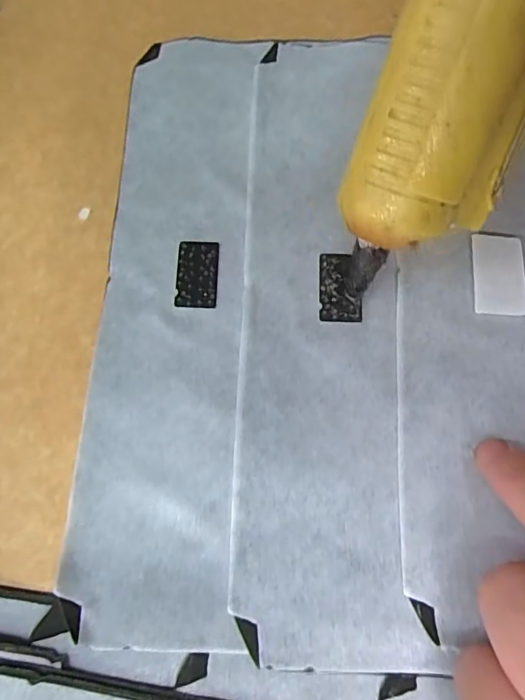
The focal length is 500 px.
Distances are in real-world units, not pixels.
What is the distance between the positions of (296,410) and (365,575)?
5.7 centimetres

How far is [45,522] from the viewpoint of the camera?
16.4 cm

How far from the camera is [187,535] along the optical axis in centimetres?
16.2

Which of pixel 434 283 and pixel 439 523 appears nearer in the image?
pixel 439 523

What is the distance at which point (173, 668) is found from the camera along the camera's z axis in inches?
5.84

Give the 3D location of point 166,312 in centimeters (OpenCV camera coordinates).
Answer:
(-3.7, -1.4, 19.1)

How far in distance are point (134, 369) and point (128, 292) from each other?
0.03m

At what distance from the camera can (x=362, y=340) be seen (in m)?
0.18

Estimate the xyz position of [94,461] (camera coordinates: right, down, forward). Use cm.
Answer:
(-5.7, 3.8, 16.9)

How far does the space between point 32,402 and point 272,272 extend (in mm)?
101

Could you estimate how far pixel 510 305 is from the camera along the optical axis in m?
0.18

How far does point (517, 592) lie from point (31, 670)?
13.4cm

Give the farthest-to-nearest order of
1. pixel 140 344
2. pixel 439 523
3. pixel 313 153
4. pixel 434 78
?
1. pixel 313 153
2. pixel 140 344
3. pixel 439 523
4. pixel 434 78

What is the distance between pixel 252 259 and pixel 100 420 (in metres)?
0.08

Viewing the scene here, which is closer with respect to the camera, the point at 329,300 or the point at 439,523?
the point at 439,523

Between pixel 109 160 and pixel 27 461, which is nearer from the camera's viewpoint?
pixel 27 461

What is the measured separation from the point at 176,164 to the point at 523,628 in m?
0.20

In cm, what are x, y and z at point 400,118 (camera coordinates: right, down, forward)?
(4.0, -6.8, 14.5)

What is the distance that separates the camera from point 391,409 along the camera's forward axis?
0.574 feet

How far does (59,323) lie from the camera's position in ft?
0.63

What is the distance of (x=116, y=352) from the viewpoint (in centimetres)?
18.4

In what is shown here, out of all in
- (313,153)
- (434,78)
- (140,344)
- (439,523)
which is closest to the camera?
(434,78)

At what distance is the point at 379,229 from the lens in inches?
6.27
